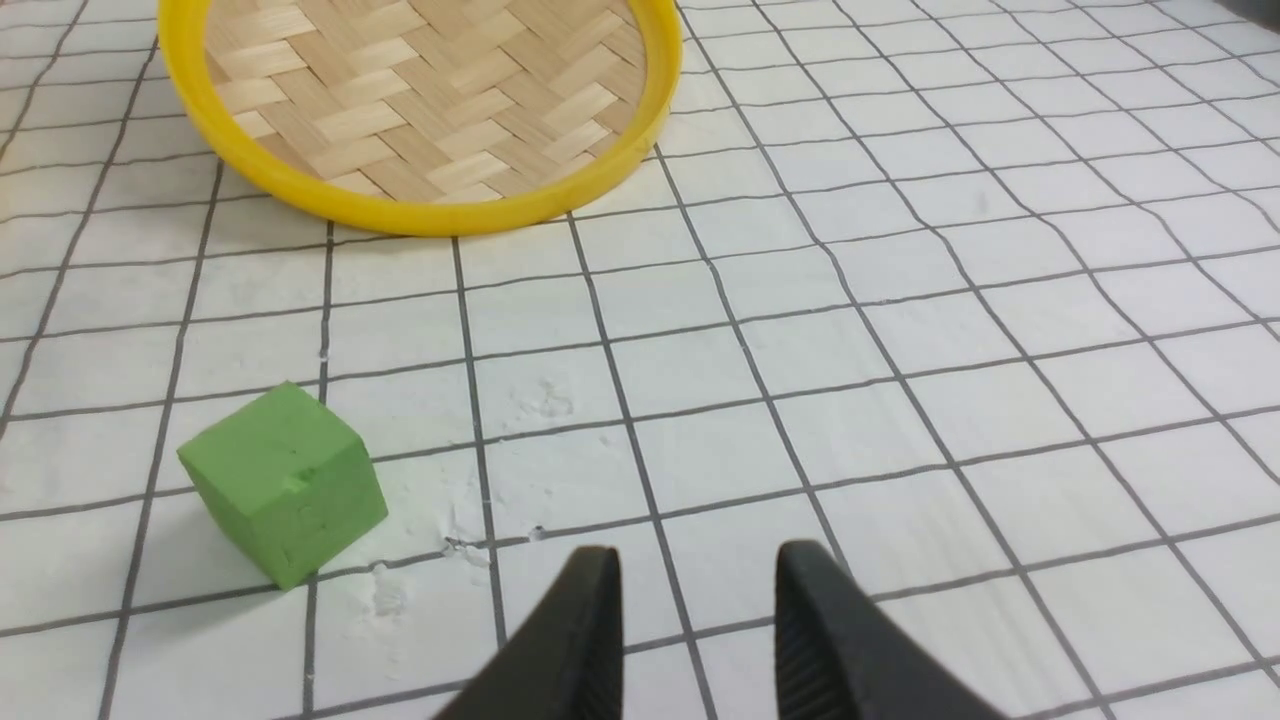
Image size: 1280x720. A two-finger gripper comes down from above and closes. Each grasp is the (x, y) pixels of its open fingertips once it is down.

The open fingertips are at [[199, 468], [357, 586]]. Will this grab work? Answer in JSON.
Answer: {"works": true}

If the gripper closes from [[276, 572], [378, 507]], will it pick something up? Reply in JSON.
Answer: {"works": false, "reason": "too_narrow"}

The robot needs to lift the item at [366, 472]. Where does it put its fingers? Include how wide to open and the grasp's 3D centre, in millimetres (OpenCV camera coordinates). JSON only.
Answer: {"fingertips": [[177, 493], [376, 568]], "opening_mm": 66, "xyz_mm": [-106, 42, 250]}

